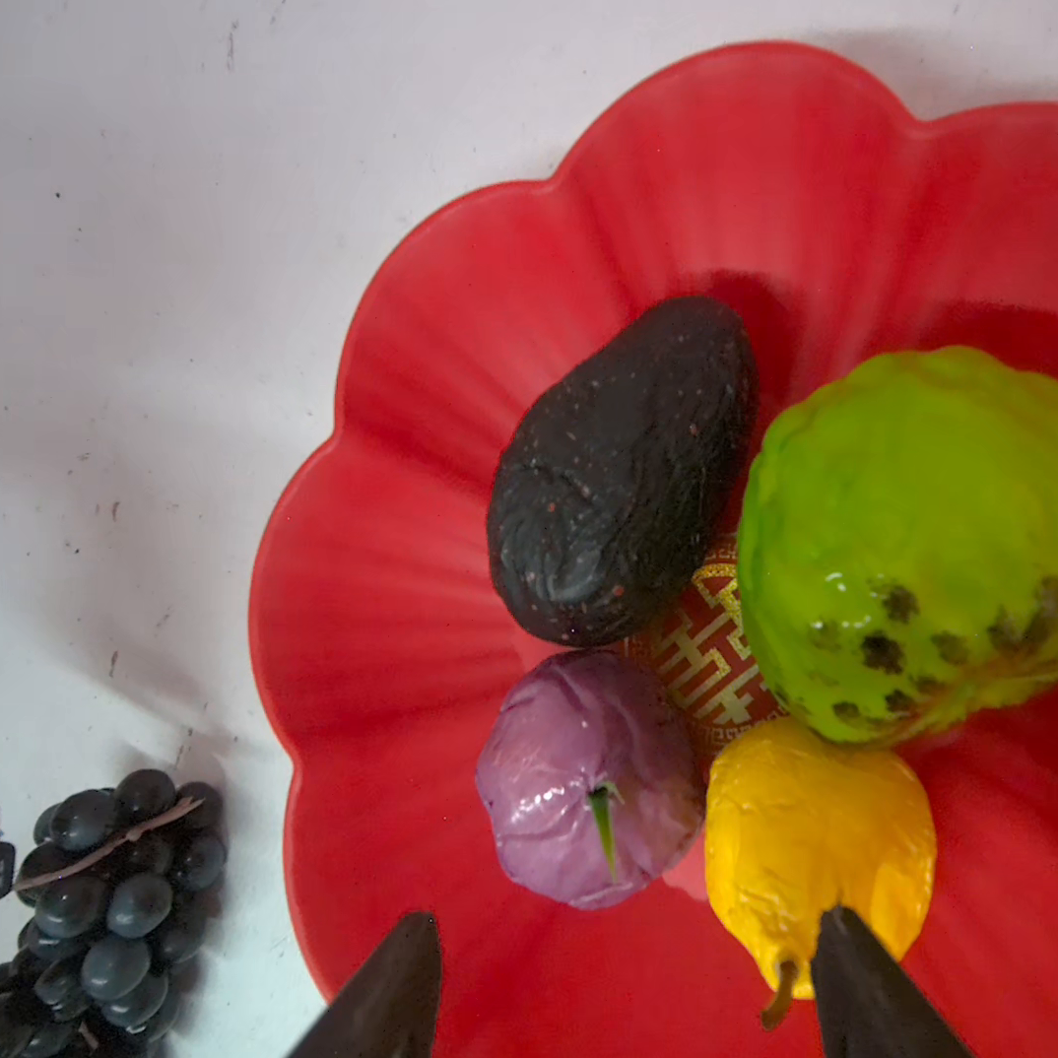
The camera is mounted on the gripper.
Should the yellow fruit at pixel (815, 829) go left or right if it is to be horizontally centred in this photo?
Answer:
left
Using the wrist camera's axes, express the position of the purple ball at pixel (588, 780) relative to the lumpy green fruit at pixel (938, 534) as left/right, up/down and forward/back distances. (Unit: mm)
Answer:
59 left, 49 down, 40 forward
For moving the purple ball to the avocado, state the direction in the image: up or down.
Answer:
up
